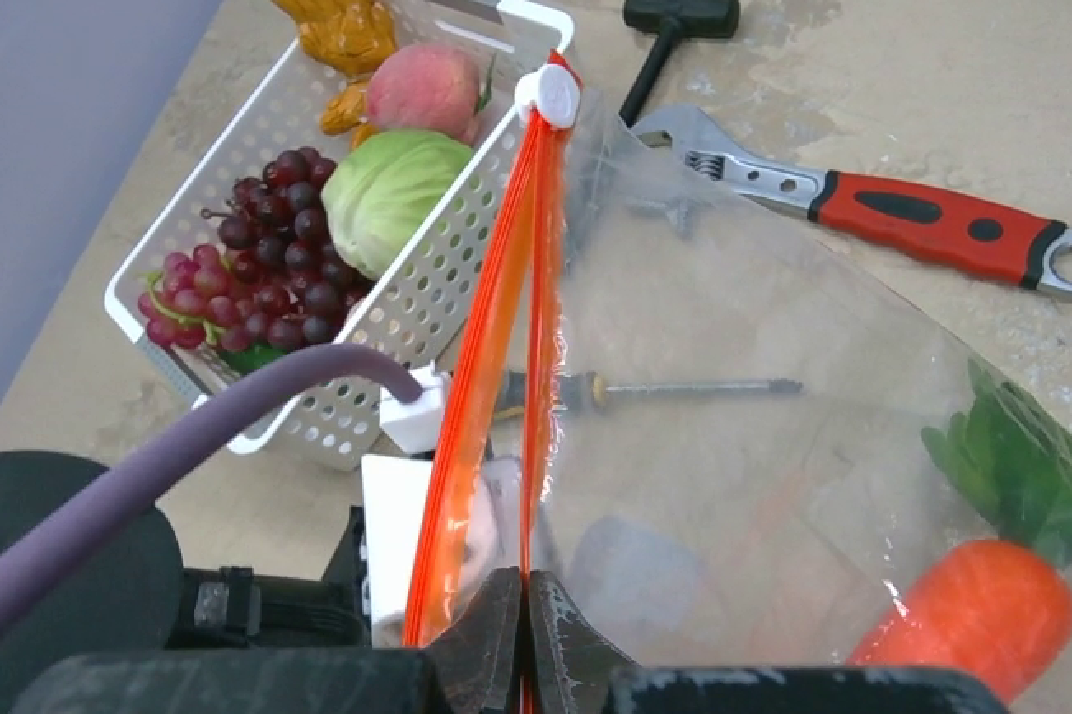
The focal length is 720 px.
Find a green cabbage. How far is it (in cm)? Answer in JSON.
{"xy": [391, 181], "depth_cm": 38.8}
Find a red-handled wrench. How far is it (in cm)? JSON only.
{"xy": [957, 231], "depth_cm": 33.2}
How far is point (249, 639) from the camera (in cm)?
21.1
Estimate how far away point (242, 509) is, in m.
0.473
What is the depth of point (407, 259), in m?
0.373
